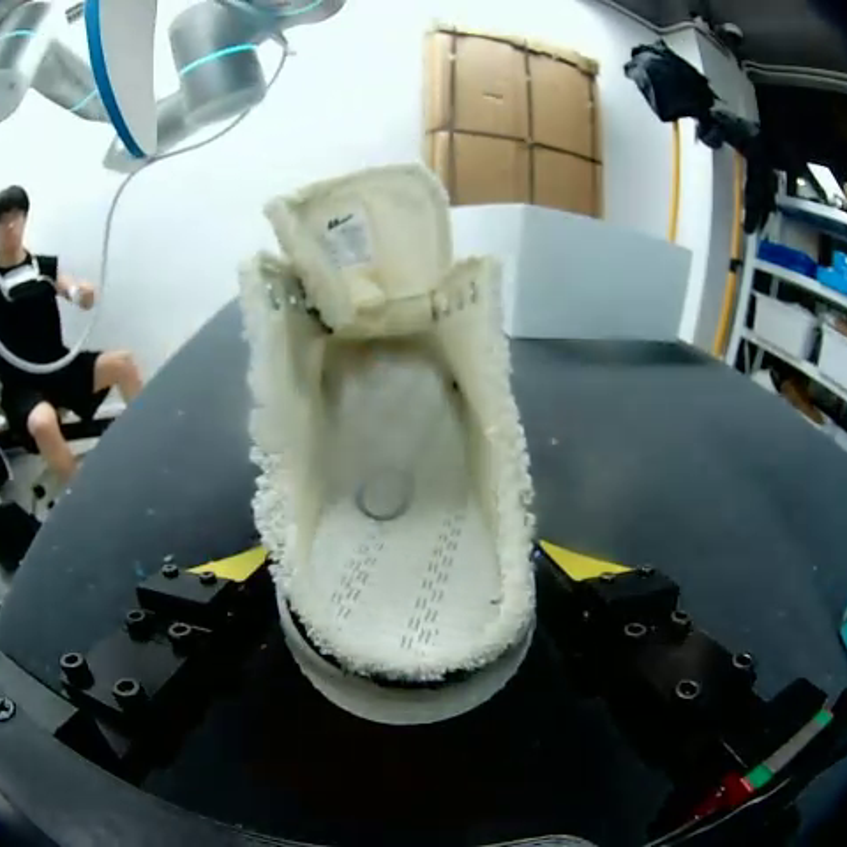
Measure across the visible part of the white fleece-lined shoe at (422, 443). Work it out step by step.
Real size ≈ 7.9 cm
Edge pixels: (252, 454), (523, 437)
Size in the image = sqrt((523 - 252)^2 + (454 - 437)^2) = 272 px
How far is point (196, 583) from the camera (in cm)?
7.3
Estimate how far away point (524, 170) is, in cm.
122.8
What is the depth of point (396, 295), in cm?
15.8
